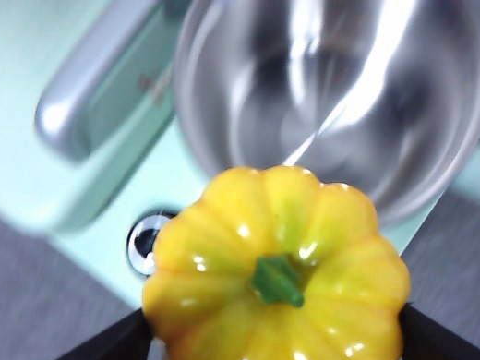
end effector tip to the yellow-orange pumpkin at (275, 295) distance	24 millimetres
